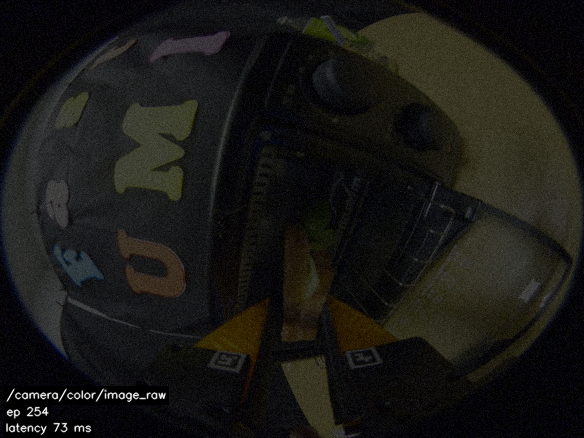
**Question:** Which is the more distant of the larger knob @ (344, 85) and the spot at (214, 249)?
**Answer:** The spot at (214, 249)

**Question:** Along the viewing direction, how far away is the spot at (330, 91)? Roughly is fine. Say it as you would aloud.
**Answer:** Three inches

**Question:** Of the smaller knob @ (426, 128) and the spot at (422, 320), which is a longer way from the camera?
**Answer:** The spot at (422, 320)

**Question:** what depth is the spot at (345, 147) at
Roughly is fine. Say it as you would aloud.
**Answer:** Four inches

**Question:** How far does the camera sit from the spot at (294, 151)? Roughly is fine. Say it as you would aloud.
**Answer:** Four inches

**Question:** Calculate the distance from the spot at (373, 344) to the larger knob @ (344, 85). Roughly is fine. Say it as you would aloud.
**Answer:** Six inches

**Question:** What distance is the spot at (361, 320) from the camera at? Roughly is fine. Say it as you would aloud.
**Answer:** Four inches

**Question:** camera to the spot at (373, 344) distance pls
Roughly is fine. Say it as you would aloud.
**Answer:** Three inches

